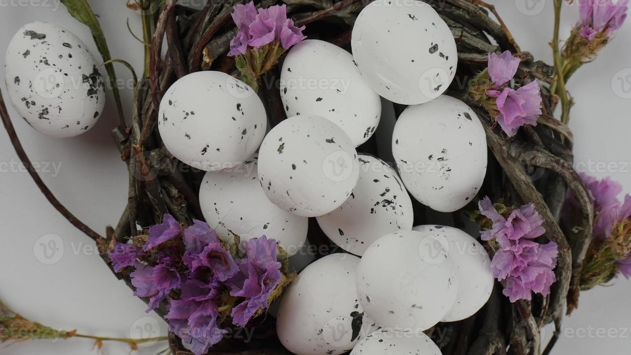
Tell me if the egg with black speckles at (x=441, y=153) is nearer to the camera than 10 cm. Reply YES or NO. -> NO
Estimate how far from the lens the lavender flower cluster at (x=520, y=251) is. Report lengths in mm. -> Depth: 191 mm.
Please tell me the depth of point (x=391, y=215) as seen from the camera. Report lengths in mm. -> Estimated at 197 mm.
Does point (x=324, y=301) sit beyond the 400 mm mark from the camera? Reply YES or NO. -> NO
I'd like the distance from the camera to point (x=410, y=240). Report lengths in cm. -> Around 17.8 cm.
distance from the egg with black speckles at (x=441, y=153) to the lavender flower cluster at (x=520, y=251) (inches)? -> It comes to 1.4 in.
